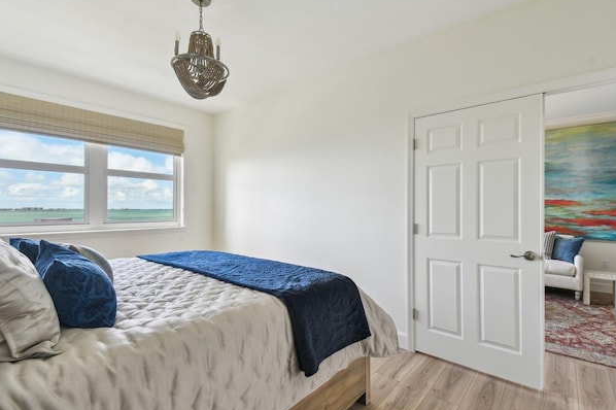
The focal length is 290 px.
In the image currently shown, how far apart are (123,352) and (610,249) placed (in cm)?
570

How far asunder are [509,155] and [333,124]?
1.64 meters

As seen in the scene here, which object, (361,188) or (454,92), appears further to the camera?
(361,188)

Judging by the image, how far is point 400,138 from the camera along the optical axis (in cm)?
259

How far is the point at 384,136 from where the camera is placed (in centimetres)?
270

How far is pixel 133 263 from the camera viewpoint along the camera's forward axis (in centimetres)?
226

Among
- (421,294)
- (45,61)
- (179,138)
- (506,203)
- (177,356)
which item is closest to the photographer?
(177,356)

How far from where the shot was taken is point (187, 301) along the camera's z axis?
4.62 feet

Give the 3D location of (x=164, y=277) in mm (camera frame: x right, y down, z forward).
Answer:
(-905, 458, 1841)

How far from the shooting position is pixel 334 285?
64.9 inches

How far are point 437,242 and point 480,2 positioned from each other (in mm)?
1798

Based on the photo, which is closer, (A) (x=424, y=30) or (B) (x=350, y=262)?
(A) (x=424, y=30)

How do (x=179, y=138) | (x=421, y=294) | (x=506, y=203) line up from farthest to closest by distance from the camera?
(x=179, y=138) > (x=421, y=294) > (x=506, y=203)

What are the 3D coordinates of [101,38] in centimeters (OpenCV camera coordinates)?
(-177, -143, 251)

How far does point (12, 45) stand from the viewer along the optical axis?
2658mm

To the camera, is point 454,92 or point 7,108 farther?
point 7,108

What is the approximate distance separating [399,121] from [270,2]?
4.58ft

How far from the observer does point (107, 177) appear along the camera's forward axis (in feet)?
11.7

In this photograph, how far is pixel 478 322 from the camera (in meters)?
2.19

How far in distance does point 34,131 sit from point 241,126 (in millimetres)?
2177

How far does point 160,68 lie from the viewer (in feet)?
9.97

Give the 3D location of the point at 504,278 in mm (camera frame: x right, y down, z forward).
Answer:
(1436, 538, 2084)

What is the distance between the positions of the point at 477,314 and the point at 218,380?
1.99m
